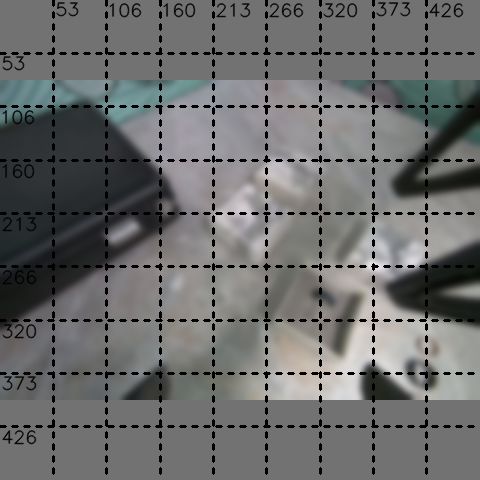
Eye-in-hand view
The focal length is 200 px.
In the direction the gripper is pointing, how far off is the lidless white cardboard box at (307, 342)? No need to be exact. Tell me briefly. 3 inches more.
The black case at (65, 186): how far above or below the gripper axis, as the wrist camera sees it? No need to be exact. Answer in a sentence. Offset is 2 inches up.
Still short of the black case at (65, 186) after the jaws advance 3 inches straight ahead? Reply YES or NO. YES
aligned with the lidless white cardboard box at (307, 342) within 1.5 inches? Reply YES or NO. NO
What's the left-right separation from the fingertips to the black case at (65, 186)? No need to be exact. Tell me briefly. 8 inches left or so.
